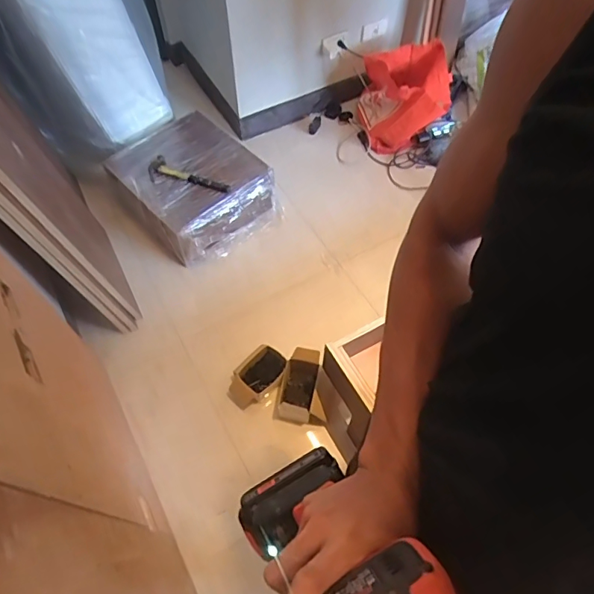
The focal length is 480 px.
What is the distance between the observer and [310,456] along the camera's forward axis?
50.3cm

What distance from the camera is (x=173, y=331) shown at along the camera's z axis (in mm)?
1617

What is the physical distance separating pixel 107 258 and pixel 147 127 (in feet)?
1.773

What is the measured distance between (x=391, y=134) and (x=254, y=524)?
5.321 feet

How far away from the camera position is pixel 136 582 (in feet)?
2.631

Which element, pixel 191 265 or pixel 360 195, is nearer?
pixel 191 265

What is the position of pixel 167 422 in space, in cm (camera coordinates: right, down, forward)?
(-40.4, 39.2, 148.2)

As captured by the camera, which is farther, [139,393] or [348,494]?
[139,393]

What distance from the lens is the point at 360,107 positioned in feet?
6.187

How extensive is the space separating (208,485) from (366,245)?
1008 millimetres

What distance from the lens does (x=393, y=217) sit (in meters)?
1.895

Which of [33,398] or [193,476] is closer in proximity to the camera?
[33,398]

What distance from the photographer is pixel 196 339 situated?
1.632 m

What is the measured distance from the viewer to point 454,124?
6.157 feet

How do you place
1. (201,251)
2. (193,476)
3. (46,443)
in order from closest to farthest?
(46,443) < (193,476) < (201,251)

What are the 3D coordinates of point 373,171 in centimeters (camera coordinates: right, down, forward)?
(30.7, -50.5, 190.8)

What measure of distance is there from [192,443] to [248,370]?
0.936 ft

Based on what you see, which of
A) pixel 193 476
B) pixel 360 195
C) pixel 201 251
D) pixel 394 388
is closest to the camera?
pixel 394 388

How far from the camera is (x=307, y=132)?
6.392ft

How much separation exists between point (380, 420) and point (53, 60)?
1631 millimetres

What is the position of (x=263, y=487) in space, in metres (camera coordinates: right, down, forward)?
(-0.035, 0.199, 0.497)

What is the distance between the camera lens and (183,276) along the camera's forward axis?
1667 millimetres

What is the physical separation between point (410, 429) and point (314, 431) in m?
1.011
